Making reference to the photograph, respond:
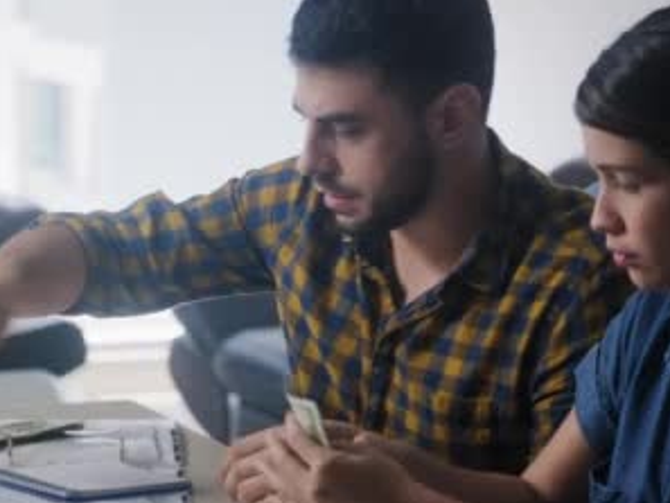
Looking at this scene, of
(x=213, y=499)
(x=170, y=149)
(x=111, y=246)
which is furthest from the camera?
(x=170, y=149)

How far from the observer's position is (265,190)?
8.46 feet

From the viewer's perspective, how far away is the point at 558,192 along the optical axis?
7.79 ft

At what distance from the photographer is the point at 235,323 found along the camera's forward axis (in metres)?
4.57

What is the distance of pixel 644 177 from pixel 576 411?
339 millimetres

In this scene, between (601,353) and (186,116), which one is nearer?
(601,353)

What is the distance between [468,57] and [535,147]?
309 cm

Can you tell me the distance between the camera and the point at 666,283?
1.88m

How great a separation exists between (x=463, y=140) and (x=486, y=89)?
97 mm

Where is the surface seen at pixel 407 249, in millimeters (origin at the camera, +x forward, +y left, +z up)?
(2408, -85, 3)

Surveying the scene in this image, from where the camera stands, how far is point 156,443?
229cm

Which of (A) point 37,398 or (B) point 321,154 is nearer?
(B) point 321,154

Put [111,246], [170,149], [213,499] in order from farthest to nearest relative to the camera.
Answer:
1. [170,149]
2. [111,246]
3. [213,499]

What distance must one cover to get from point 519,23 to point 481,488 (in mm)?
3537

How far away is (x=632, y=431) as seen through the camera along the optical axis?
2006 millimetres

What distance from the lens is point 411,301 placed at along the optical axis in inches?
92.8

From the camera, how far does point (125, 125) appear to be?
6.18 metres

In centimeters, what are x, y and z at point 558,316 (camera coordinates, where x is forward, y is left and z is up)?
(225, -25, -7)

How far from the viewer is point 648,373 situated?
78.6 inches

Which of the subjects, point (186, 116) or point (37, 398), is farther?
point (186, 116)

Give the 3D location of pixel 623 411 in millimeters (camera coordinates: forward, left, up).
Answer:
(2010, -284, -157)

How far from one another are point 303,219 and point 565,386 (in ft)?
1.44

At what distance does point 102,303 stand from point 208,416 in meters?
2.02
